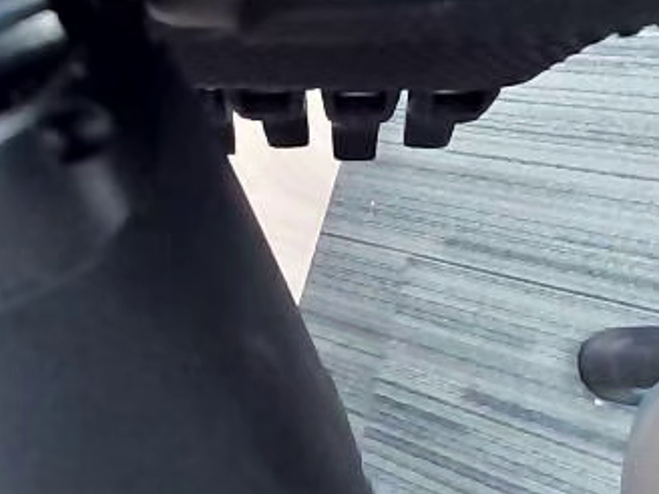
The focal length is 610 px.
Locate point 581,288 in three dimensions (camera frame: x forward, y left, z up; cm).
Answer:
(57.2, -23.6, -3.7)

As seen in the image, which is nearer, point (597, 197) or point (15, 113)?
point (15, 113)

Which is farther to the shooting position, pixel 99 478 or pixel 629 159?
pixel 629 159

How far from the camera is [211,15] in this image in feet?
0.199

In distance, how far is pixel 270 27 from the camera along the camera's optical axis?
0.208 feet

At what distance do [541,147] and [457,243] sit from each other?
0.419 ft

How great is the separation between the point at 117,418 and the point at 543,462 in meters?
0.579

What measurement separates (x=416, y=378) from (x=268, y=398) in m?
0.583

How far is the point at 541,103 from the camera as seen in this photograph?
612 millimetres

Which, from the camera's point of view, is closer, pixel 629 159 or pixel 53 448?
pixel 53 448

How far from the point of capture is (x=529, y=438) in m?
0.575

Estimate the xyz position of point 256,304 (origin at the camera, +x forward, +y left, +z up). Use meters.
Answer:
(0.068, 0.008, -0.006)

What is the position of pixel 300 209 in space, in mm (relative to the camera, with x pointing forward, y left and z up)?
(688, 33, 44)

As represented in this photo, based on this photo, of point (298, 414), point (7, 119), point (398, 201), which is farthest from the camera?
point (398, 201)

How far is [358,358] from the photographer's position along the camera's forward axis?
0.666 meters

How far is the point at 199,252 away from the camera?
0.062 m

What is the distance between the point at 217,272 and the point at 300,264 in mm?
632

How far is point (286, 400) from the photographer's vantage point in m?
0.072

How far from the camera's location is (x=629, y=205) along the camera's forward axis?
1.845 feet

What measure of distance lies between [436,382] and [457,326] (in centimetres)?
6.1

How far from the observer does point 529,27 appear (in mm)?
67

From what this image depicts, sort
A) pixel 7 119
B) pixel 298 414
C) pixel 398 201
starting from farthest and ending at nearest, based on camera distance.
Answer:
pixel 398 201, pixel 298 414, pixel 7 119

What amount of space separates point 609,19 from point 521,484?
0.581 metres
